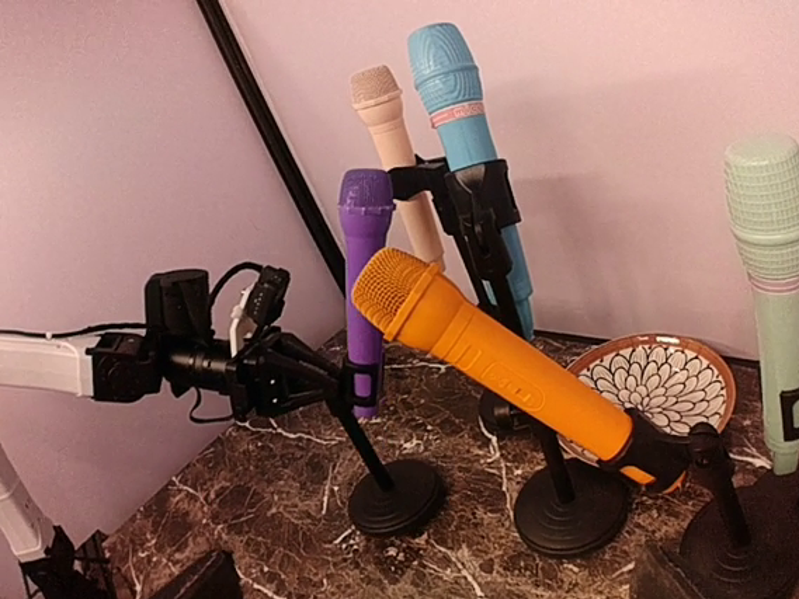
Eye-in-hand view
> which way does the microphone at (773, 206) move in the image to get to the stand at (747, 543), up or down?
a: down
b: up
a
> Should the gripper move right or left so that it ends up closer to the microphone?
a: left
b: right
b
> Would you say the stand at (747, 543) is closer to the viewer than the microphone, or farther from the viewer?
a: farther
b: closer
a
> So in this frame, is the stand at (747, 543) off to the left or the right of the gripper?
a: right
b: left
a
